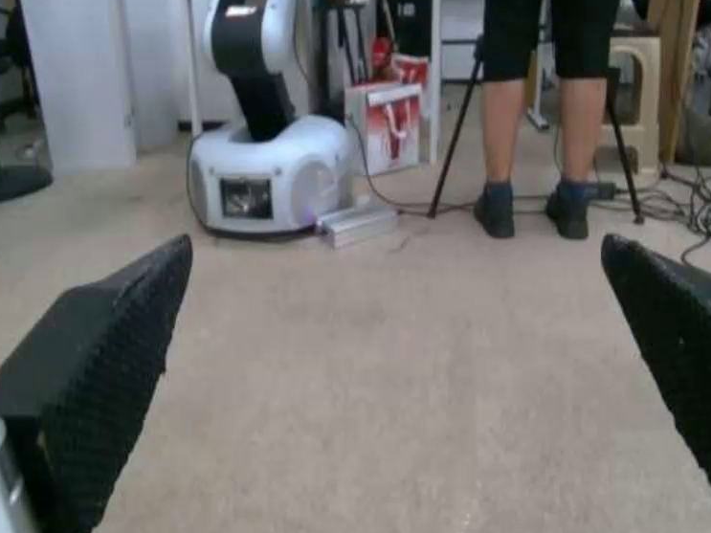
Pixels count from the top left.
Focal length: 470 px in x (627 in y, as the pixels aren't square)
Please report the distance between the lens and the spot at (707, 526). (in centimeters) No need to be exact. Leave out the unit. 63
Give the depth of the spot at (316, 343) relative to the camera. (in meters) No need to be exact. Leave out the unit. 1.01
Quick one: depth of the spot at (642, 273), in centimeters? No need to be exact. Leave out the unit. 11
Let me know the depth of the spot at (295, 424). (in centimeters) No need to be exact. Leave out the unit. 82
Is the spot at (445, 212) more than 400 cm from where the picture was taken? no
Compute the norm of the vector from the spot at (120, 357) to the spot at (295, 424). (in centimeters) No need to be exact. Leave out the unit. 76
